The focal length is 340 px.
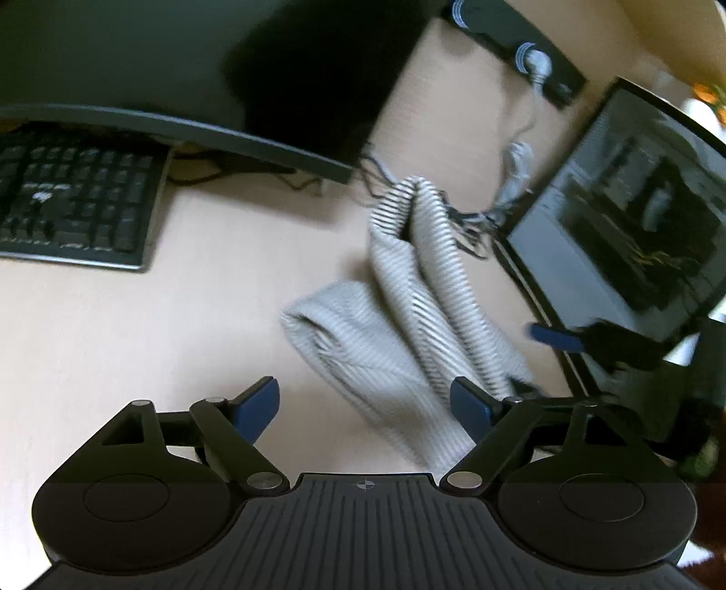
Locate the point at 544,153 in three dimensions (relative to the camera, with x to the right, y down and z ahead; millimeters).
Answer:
(337, -266, 531)

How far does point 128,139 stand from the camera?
23.3 cm

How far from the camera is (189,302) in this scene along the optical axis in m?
0.230

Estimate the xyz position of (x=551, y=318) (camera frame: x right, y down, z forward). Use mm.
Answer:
(289, 36, 465)

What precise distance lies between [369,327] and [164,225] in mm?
204

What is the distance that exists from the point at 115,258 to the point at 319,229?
0.224 meters

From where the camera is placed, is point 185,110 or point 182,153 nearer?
point 185,110

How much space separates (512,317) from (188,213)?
1.434ft

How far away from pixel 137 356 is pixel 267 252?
0.160 m

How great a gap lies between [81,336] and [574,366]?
0.560 metres

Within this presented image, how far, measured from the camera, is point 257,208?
1.136ft

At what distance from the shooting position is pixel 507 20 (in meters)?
0.337

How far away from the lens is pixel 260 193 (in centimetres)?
36.9

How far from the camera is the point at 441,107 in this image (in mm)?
461

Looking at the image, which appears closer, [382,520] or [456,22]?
[382,520]

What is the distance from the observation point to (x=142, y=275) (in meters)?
0.221

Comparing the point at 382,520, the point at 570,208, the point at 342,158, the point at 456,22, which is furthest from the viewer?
the point at 570,208

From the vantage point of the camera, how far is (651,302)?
326 mm

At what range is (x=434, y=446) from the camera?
0.225 m

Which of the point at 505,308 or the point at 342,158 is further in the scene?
the point at 505,308

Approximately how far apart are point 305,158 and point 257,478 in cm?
26.1

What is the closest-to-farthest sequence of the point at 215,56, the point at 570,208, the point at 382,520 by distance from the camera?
the point at 382,520, the point at 215,56, the point at 570,208

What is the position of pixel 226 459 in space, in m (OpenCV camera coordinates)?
(-0.031, 0.037, 0.065)
